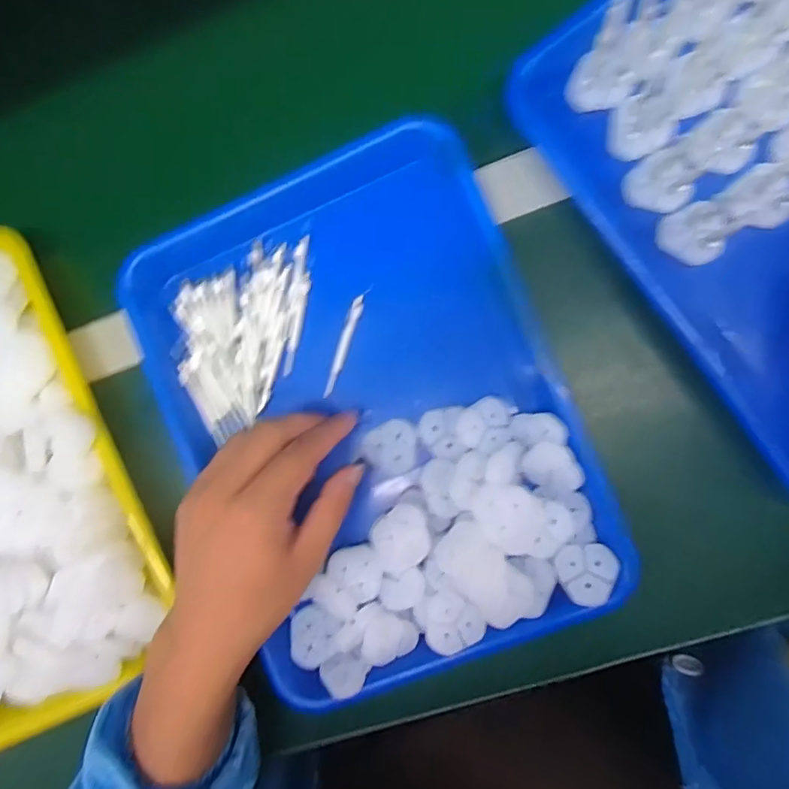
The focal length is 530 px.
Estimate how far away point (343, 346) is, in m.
0.360
